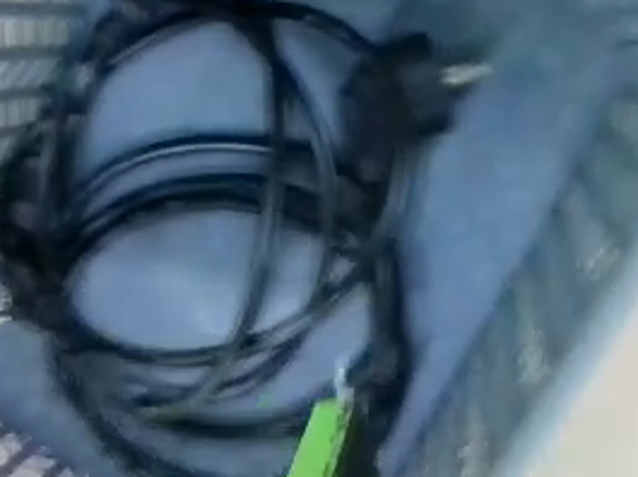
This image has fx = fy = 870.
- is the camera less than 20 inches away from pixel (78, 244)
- yes
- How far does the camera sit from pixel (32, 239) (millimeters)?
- 336 millimeters
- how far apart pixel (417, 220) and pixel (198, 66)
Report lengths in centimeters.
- 10 centimeters
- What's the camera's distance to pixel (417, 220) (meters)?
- 0.33 meters
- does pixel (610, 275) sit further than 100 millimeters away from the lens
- yes
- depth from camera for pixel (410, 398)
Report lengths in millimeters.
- 344 millimeters
